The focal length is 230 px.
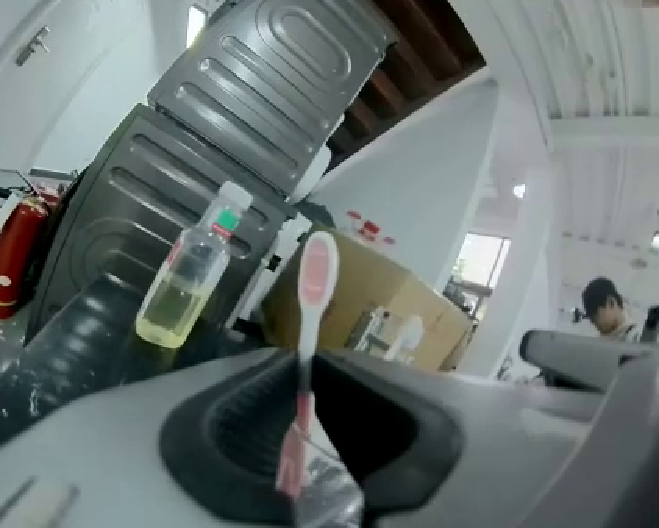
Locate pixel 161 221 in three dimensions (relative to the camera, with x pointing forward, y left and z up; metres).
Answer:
(0.487, 0.413, 0.098)

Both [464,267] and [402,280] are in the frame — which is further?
[464,267]

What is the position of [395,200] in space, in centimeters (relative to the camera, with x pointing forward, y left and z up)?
(153.2, -45.1, 41.5)

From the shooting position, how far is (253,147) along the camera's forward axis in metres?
0.56

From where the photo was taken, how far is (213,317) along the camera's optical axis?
629 millimetres

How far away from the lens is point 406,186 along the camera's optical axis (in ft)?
4.95

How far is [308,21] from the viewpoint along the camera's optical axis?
509 mm

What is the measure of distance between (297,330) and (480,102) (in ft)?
6.02

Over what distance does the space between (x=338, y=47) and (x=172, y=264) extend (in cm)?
82.7

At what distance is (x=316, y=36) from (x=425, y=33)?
119.1cm

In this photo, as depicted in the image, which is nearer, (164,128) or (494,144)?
(164,128)

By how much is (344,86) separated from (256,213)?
20.08 inches

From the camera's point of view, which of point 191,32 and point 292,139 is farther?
point 191,32

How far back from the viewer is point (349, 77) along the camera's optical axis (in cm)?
64.4

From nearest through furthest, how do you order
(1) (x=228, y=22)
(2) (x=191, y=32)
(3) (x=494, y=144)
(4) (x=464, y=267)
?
(1) (x=228, y=22) → (3) (x=494, y=144) → (2) (x=191, y=32) → (4) (x=464, y=267)

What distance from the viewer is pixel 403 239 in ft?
4.46

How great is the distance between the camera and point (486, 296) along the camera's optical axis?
4011 mm

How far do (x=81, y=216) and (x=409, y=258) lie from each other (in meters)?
1.36

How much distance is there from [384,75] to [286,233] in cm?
140.6

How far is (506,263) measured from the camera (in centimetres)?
164.0

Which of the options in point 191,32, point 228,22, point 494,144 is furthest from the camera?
point 191,32

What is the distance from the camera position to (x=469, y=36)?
3.488 feet

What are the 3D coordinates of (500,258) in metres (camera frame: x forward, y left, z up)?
(3.713, -2.956, 0.023)
